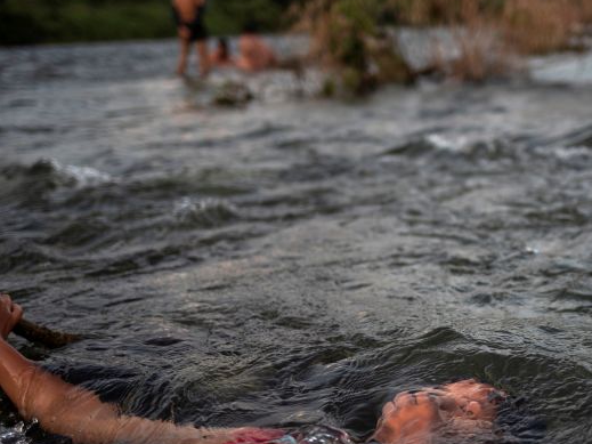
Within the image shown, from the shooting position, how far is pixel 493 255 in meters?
4.35

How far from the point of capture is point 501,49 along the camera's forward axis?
13.3 meters

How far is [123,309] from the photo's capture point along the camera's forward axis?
3.96 metres

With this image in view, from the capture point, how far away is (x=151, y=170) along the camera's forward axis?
7420mm

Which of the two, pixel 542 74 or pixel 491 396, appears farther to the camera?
pixel 542 74

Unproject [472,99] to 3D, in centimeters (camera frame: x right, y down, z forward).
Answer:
(265, -183, 1150)

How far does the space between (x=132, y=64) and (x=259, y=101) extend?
38.6 feet

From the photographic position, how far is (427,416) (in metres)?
2.46

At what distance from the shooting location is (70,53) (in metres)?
29.6

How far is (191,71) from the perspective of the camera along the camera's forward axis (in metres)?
19.4

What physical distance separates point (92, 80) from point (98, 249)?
14284 millimetres

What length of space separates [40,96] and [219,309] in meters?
12.3

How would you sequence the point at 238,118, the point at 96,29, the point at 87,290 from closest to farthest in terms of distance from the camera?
the point at 87,290
the point at 238,118
the point at 96,29

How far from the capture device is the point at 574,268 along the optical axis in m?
3.95

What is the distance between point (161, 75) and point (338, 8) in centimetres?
763

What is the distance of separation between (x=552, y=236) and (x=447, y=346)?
5.74 feet

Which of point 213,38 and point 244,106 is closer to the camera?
point 244,106

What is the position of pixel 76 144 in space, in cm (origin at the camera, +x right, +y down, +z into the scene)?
(-248, -88, 926)

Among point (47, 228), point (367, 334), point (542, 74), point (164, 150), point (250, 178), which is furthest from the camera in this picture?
point (542, 74)

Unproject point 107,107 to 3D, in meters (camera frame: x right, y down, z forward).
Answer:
(-3.00, -1.83, 13.00)

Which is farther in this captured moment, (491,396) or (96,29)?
(96,29)

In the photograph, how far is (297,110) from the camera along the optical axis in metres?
11.5

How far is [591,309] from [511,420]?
3.44ft
